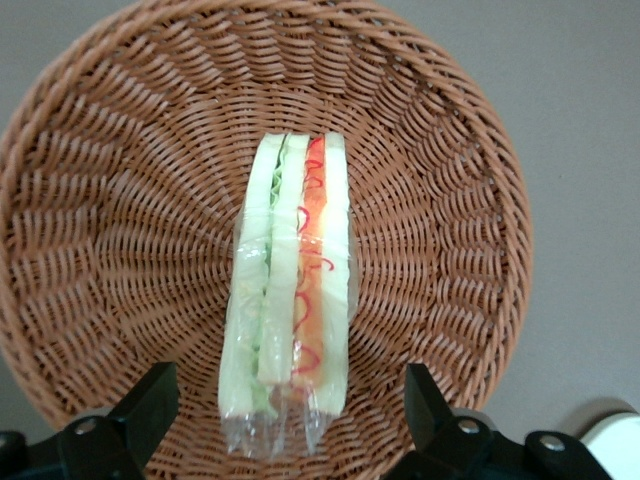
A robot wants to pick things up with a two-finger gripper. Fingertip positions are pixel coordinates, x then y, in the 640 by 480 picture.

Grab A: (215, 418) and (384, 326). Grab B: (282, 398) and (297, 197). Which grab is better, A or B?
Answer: A

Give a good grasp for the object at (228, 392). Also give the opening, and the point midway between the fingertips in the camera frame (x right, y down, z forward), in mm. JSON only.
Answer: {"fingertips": [[185, 302], [393, 301]], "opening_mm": 89, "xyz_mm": [-14, 24, 167]}

